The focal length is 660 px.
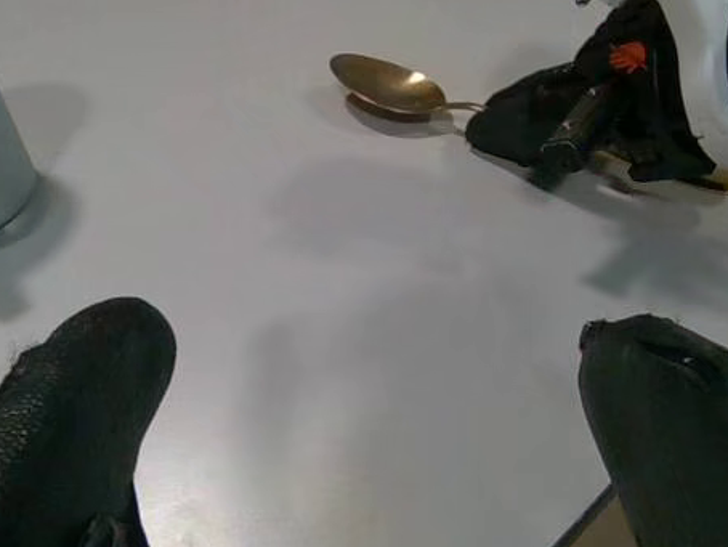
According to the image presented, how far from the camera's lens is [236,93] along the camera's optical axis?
35.5cm

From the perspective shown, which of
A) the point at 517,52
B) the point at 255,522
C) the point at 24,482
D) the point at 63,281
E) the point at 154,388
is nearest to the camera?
the point at 24,482

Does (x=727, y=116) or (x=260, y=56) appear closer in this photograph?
(x=727, y=116)

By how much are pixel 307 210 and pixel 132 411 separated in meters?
0.208

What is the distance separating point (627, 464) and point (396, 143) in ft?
0.806

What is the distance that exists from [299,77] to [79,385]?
0.317 metres

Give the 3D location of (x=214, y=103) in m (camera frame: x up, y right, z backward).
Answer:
(0.092, -0.081, -0.349)

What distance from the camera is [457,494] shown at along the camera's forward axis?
19.9 centimetres

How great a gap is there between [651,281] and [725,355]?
0.612ft

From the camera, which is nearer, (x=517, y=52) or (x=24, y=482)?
(x=24, y=482)

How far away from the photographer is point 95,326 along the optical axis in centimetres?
8.2

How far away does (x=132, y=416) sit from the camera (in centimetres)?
8.4

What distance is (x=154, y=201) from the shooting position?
0.962ft

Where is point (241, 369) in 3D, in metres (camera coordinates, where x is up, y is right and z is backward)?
(-0.034, -0.044, -0.231)

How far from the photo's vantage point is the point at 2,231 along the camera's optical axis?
28.2 cm

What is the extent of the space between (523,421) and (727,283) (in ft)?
0.330

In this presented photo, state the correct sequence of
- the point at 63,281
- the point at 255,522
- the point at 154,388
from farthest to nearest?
1. the point at 63,281
2. the point at 255,522
3. the point at 154,388

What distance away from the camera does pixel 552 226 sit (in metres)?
0.275

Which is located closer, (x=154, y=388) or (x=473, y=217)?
(x=154, y=388)

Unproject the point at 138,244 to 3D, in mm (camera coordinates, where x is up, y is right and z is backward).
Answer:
(12, -97, -274)

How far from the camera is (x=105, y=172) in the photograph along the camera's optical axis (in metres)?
0.309

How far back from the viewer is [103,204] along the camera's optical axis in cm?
29.3

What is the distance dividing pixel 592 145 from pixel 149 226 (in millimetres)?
183
